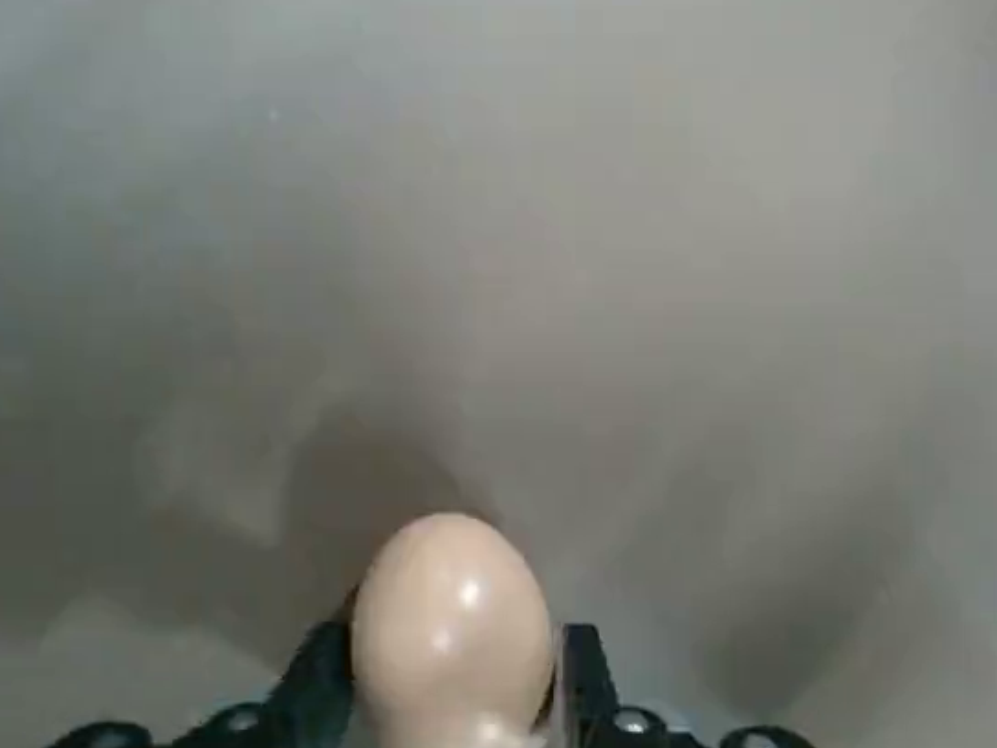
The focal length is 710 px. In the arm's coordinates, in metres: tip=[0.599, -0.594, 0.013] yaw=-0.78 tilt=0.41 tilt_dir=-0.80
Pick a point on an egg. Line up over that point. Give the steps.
Egg: at (451, 626)
Spot straight below the gripper: (460, 656)
Offset right in the picture ~ -0.008 m
Offset up in the picture ~ 0.015 m
Picture right, in the arm's axes = (cos(yaw), sin(yaw)) = (cos(-0.78), sin(-0.78)) = (0.711, -0.703)
Picture up, in the arm's axes = (-sin(yaw), cos(yaw)) = (0.703, 0.711)
Move = offset right * picture right + offset up * picture up = -0.008 * (0.711, -0.703) + 0.015 * (0.703, 0.711) = (0.005, 0.016) m
New position = tip + move = (0.599, -0.594) + (0.005, 0.016) = (0.604, -0.578) m
Distance to move = sqrt(0.005**2 + 0.016**2) = 0.017 m
Lined up to begin with (within 0.02 m)? 0.017 < 0.02, so yes
